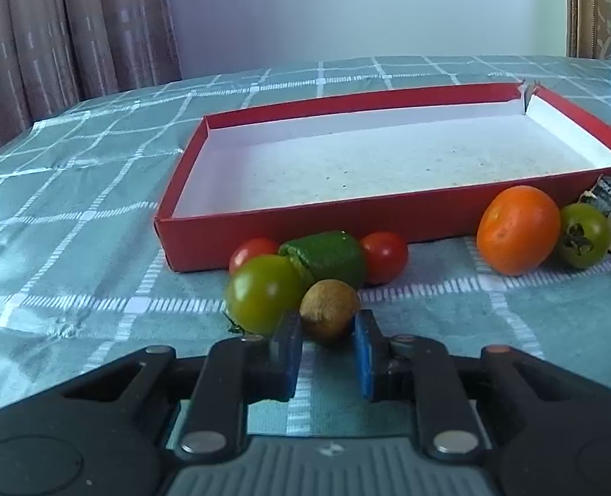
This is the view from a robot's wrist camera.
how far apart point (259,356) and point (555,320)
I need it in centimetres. 13.6 centimetres
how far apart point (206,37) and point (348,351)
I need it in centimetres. 134.5 centimetres
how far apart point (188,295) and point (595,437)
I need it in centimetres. 19.6 centimetres
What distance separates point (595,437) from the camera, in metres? 0.053 metres
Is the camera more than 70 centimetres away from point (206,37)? Yep
